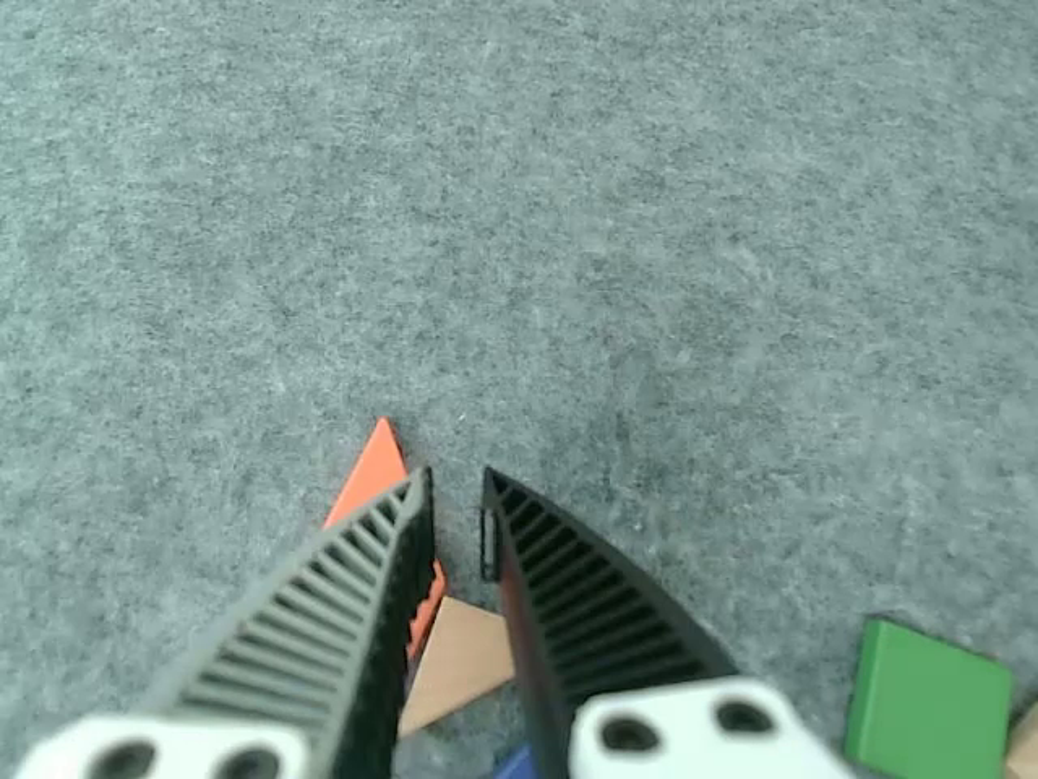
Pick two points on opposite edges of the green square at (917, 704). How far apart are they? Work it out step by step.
Real size ≈ 3.8 cm
Endpoints: (855, 692), (1006, 722)
Size in pixels = √((1006 − 855)² + (722 − 692)²) = 154 px
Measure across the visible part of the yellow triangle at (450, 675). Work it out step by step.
Real size ≈ 1.8 cm
Endpoints: (421, 665), (491, 689)
Size in pixels = √((491 − 421)² + (689 − 665)²) = 74 px
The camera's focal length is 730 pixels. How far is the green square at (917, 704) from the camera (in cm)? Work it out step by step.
Distance = focal length × real size ÷ size in pixels = 730 × 3.8 ÷ 154 = 18.0 cm
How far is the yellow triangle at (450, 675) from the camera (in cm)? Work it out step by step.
Distance = focal length × real size ÷ size in pixels = 730 × 1.8 ÷ 74 = 17.8 cm
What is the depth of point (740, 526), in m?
0.20
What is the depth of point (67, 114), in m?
0.24
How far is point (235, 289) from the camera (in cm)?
21.7
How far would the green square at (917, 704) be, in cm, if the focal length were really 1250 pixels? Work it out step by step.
Distance = focal length × real size ÷ size in pixels = 1250 × 3.8 ÷ 154 = 30.8 cm
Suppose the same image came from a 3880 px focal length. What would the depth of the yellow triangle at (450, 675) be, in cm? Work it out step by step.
Distance = focal length × real size ÷ size in pixels = 3880 × 1.8 ÷ 74 = 94.4 cm
